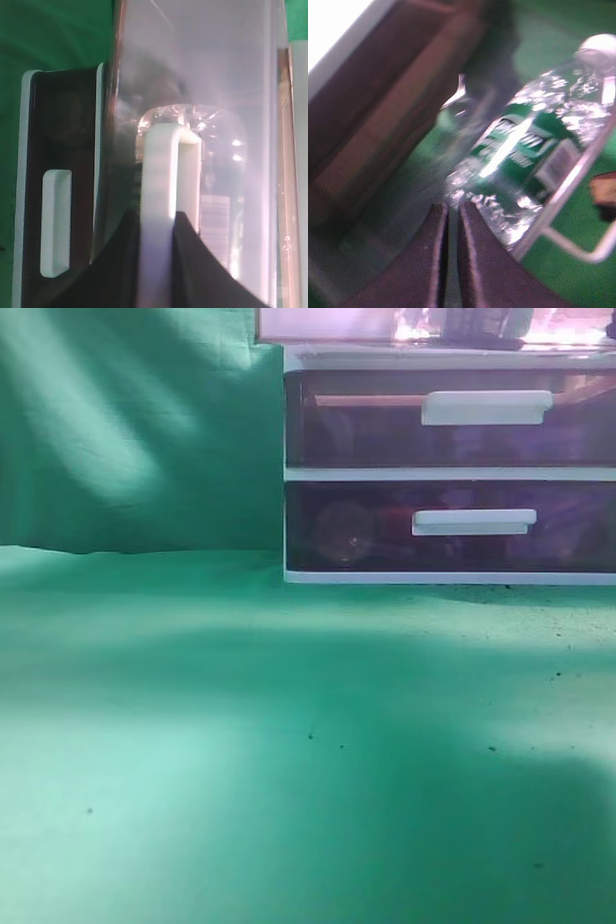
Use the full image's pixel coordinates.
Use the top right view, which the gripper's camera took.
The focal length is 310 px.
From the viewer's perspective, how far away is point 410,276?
0.239 feet

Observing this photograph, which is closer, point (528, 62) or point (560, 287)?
point (560, 287)

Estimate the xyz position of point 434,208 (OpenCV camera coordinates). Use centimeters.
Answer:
(-1.0, 1.9, 11.1)

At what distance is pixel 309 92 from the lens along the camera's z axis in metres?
0.20

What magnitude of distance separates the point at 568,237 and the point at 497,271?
0.36 metres

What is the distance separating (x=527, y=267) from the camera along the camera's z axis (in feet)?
1.31

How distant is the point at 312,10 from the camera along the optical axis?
0.22 meters

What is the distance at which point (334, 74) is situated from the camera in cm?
21.1

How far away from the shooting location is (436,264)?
0.258ft

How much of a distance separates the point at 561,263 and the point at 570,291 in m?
0.03

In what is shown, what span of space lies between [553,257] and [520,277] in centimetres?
35.7

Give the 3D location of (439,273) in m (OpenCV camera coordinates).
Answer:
(-0.005, 0.028, 0.075)

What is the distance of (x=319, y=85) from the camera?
0.20 metres

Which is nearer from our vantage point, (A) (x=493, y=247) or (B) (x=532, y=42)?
(A) (x=493, y=247)

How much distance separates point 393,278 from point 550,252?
1.207 feet

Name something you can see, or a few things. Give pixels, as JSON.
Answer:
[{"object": "water bottle", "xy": [534, 154]}, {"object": "drawer", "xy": [372, 123]}]

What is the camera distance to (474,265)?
78mm

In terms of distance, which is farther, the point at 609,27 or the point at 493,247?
the point at 609,27
